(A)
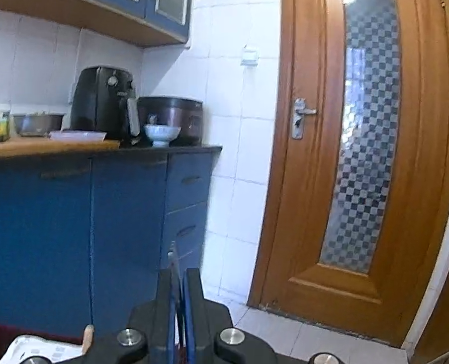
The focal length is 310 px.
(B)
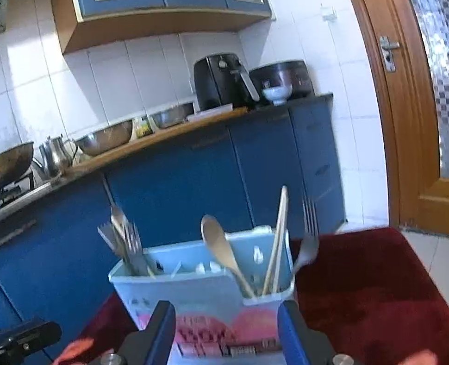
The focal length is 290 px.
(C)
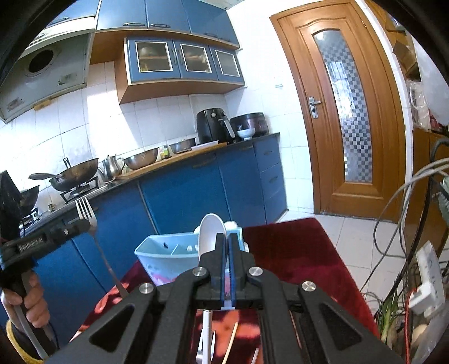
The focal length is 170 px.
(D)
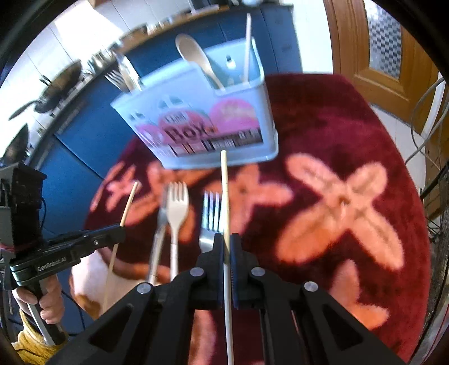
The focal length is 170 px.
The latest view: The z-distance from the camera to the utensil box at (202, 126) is 18.3 centimetres.
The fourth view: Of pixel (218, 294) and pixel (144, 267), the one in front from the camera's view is pixel (218, 294).
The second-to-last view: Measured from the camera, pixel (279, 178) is 154.9 centimetres away.
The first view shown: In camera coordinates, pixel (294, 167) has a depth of 137.5 centimetres.
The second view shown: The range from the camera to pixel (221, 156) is 98.4 centimetres.
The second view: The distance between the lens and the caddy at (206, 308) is 24.7 centimetres.
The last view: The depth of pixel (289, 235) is 15.4 centimetres.
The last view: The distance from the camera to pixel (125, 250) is 20.9 centimetres.
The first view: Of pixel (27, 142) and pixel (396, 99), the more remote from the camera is pixel (396, 99).
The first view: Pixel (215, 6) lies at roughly 143.5 centimetres from the camera.
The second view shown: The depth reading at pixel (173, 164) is 85.7 centimetres.
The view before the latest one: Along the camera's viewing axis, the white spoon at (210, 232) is 13.4 centimetres out.
